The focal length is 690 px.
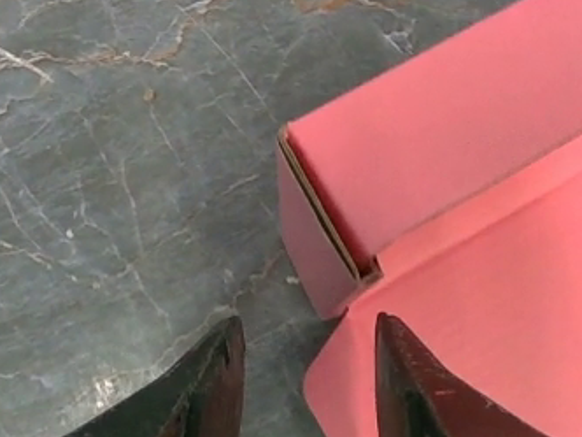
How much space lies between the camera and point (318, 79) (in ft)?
0.61

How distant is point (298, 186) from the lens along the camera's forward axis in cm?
10.2

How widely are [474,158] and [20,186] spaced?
0.405ft

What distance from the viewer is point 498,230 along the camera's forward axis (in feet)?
0.59

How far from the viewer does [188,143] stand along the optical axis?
0.18 meters

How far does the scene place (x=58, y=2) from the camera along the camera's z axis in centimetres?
18.6

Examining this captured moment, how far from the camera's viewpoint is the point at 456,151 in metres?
0.10

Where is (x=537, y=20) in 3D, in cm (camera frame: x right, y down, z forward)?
(3.7, -3.0, 10.3)

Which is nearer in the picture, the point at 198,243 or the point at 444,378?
the point at 444,378

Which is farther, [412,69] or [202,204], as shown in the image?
[202,204]

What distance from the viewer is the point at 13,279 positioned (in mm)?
173

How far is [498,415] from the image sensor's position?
0.09 m

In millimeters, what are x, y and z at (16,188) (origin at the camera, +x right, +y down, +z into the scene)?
(-69, -7, 177)

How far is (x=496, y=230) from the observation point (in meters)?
0.18

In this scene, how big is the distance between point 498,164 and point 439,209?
11 millimetres

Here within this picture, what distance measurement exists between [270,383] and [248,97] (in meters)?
0.07

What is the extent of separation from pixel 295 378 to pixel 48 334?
0.06 m

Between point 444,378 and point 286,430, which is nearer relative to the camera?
point 444,378

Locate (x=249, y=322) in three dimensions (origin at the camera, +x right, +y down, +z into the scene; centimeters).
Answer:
(-1.0, 2.6, 17.3)

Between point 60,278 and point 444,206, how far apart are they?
11.2 centimetres

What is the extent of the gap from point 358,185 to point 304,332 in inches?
3.27
